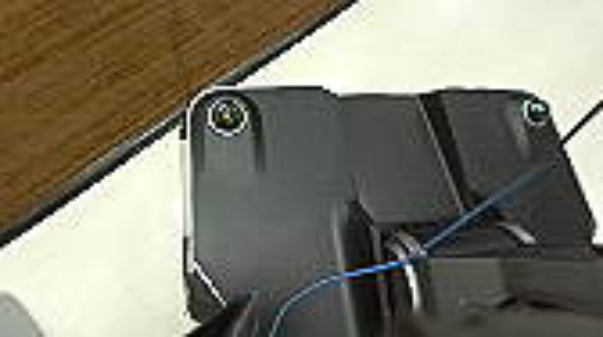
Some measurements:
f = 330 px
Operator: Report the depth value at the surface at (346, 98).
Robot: About 55.8 cm.
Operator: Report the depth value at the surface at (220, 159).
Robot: About 43.9 cm.
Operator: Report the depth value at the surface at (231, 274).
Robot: About 39.7 cm.
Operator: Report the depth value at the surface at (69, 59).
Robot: About 70.0 cm.
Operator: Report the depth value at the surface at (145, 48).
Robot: About 73.8 cm.
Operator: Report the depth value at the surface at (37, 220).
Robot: About 63.8 cm.
